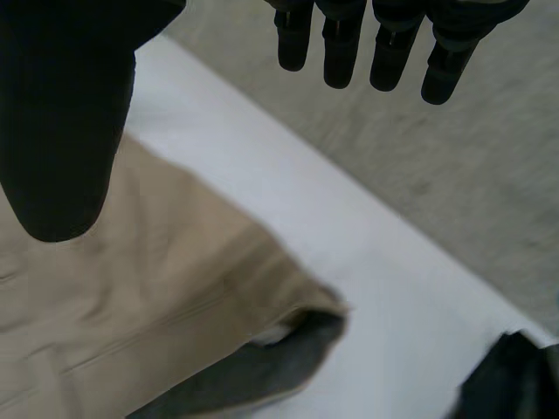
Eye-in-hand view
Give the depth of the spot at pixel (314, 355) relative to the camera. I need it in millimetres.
312 mm

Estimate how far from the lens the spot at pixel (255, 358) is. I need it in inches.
11.2 in

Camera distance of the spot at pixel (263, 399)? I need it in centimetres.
26.6 cm

